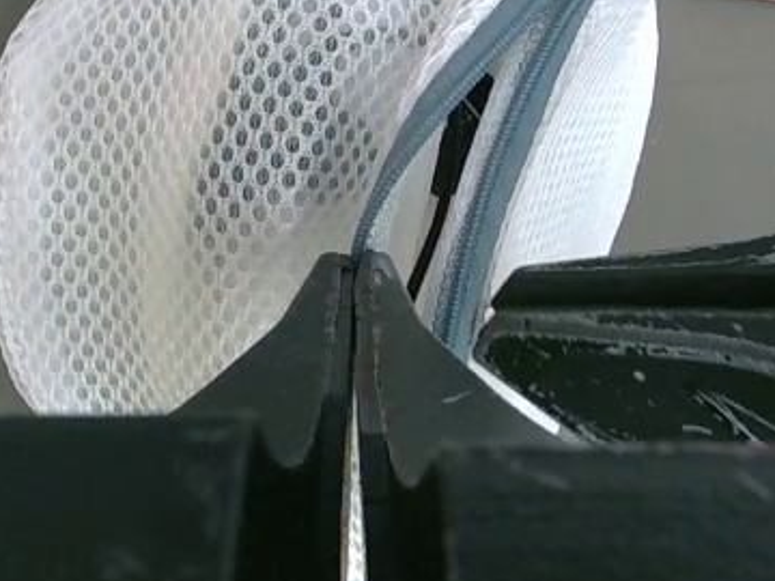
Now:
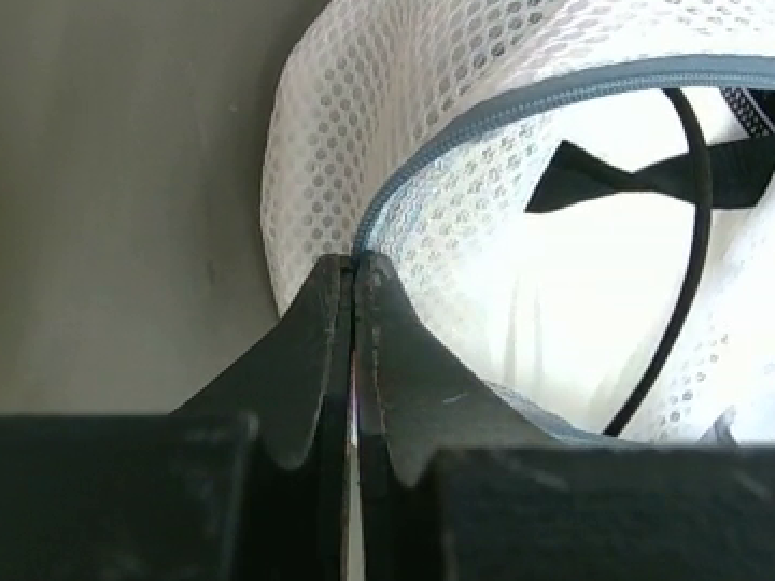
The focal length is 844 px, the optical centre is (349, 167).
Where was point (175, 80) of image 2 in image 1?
out of view
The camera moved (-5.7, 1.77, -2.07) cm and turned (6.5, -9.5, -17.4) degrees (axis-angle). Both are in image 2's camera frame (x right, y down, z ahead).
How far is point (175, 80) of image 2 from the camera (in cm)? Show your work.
In image 1: out of view, so can't triangulate
Depth by eye ≈ 21.2 cm
